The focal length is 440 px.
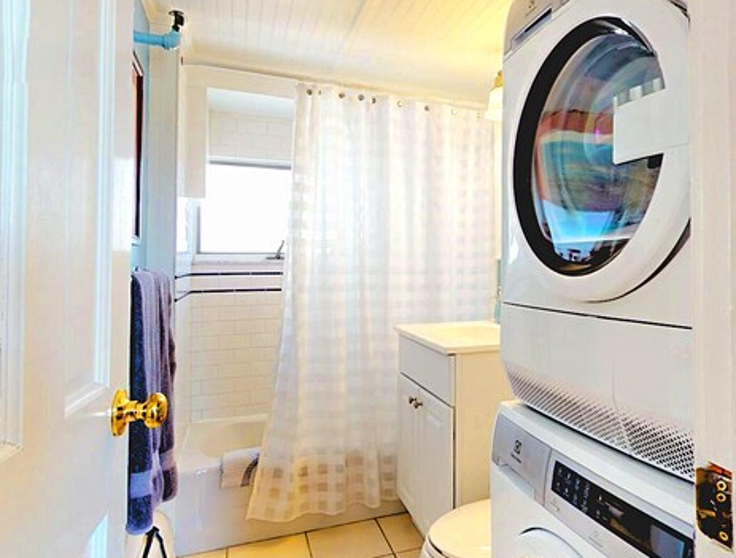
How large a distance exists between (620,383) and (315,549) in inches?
63.4

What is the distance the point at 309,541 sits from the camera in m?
1.91

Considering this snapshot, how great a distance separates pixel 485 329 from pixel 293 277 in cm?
87

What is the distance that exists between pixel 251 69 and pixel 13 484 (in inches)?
88.2

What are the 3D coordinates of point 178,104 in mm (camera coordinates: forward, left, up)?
(1774, 821, 756)

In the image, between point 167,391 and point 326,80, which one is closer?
point 167,391

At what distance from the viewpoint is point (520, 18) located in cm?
92

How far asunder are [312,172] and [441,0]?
2.81 ft

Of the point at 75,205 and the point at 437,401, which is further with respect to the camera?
the point at 437,401

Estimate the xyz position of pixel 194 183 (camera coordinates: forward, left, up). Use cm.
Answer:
(210, 88, 48)

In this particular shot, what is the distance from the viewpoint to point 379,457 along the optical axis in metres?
2.11

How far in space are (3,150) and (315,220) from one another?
66.1 inches

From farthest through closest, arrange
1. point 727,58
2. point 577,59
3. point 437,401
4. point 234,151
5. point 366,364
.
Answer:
point 234,151 > point 366,364 > point 437,401 > point 577,59 > point 727,58

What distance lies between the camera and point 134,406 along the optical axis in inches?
25.6

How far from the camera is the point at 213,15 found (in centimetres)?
175

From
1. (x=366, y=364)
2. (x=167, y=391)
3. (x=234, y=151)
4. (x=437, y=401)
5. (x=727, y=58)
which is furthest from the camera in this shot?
(x=234, y=151)

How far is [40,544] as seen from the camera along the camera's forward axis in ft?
1.37

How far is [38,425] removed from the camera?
41cm

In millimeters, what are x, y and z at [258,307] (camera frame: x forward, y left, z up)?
(2607, 676, -168)

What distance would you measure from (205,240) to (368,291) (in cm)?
110

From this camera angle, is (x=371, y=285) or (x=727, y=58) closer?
(x=727, y=58)

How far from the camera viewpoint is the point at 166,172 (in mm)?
1743

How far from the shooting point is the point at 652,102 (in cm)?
63
